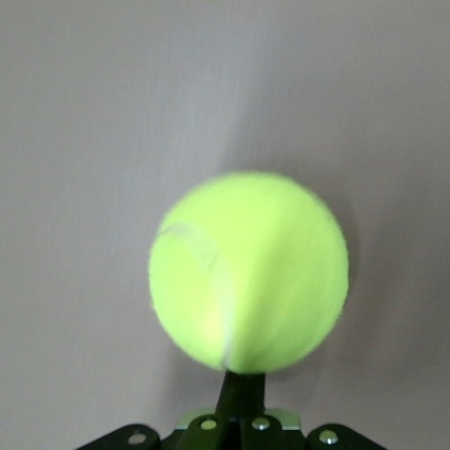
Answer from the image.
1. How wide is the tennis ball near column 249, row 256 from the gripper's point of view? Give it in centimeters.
6.8 cm
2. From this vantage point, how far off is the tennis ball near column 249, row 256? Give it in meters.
0.124 m
